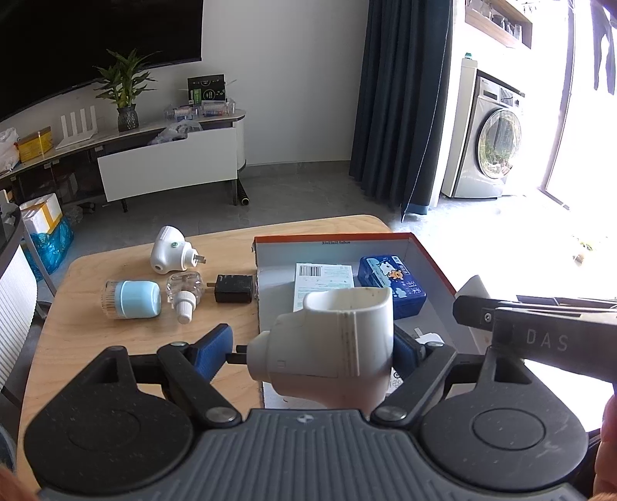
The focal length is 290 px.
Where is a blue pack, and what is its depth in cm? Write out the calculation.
Position in the image: (378, 270)
Edges: (365, 256), (419, 311)
Apparent size = sqrt((419 - 365)^2 + (311 - 256)^2) = 77 px
True size: about 9.6 cm
Distance from the camera = focal length * true size / apparent size = 290 * 9.6 / 77 = 36.2 cm
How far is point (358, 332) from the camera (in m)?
0.097
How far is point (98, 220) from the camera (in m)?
1.189
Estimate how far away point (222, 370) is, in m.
0.262
